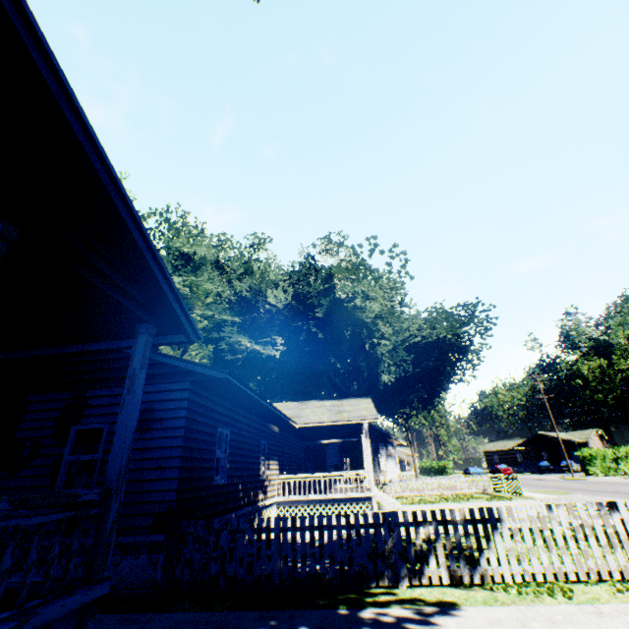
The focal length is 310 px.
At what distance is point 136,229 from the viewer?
432 centimetres

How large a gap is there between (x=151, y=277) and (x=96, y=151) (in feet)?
5.62

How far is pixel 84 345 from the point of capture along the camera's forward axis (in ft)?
19.2

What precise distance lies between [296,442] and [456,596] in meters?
18.4

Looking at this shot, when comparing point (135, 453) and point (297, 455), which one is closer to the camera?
point (135, 453)

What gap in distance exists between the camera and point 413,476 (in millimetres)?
76125

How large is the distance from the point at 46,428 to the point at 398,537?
9175mm

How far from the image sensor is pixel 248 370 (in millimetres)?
34531

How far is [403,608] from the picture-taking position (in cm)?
527

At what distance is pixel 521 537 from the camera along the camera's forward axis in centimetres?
950

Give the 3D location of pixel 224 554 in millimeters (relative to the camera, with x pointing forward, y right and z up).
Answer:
(6730, -1924, -5142)

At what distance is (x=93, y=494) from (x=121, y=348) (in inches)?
104

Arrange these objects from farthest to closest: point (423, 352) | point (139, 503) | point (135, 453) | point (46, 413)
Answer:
point (423, 352)
point (46, 413)
point (135, 453)
point (139, 503)

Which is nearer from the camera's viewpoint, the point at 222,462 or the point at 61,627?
the point at 61,627

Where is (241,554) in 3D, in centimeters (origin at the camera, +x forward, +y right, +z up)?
(669, -156, -511)

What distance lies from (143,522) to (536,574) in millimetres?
8155

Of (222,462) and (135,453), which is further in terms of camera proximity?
(222,462)

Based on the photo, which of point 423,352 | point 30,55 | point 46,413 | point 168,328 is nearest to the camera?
point 30,55

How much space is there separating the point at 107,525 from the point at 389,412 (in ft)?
84.8

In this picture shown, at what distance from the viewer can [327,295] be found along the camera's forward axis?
1037 inches

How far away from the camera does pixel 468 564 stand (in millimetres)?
7141

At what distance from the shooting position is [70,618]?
137 inches

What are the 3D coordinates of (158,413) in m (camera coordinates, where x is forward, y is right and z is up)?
(8.17, -4.05, -2.57)
